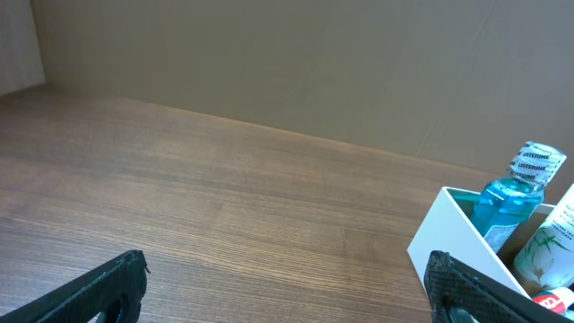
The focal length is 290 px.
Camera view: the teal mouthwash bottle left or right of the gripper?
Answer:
Right
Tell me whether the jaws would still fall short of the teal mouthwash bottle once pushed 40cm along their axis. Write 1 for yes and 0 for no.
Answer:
0
